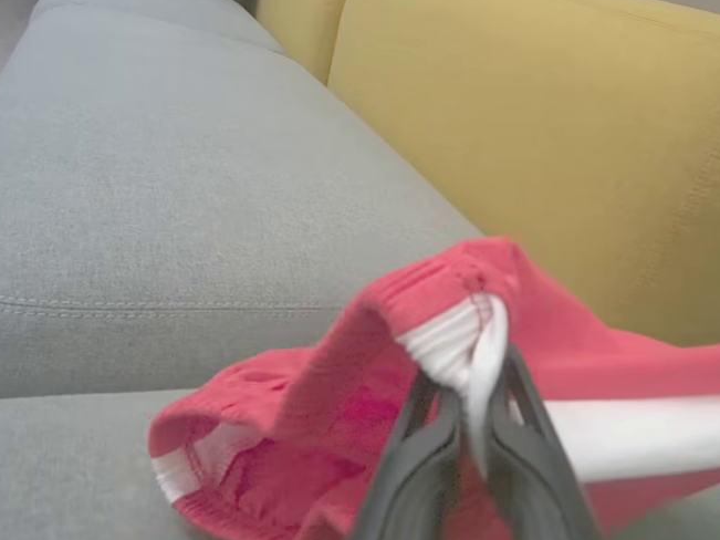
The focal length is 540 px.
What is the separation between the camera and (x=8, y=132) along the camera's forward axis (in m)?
0.59

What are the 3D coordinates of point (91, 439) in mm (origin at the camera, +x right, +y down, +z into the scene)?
(-116, 75, 255)

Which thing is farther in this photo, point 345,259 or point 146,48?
point 146,48

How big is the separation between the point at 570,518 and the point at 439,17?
1014 mm

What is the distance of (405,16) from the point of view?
107.1cm

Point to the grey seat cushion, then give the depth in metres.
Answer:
(125, 197), 0.496 metres

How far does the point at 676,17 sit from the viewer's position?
1.844ft

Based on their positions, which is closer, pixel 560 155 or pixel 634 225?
pixel 634 225

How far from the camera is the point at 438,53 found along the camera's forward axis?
94.5 cm

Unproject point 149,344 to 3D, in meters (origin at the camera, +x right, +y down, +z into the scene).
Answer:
(-0.146, 0.054, 0.413)

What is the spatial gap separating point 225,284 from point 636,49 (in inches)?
19.65

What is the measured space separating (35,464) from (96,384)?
16.8cm

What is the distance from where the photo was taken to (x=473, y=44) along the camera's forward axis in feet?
2.78

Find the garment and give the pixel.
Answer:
(712, 363)

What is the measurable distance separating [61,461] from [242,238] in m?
0.27

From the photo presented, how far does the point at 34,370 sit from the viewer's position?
38.8 cm

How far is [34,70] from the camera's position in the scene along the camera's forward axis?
0.79m

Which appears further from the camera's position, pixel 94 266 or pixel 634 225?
pixel 634 225

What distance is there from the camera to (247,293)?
17.70 inches
